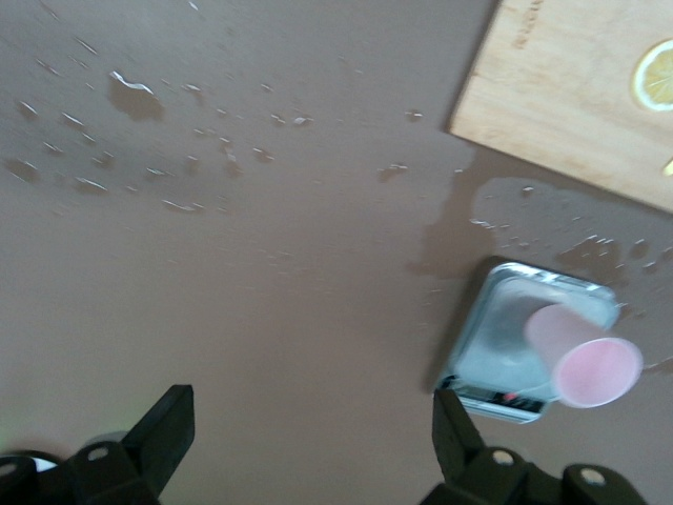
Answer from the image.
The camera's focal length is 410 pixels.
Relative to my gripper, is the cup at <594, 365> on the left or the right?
right
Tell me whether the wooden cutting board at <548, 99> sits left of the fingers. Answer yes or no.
no
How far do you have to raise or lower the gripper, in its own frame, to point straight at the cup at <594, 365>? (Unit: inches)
down by 2.0 in
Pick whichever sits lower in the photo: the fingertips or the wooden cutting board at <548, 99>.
the fingertips
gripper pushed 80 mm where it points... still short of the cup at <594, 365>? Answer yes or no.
yes
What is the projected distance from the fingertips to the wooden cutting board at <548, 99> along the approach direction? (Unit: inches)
roughly 8.8 in
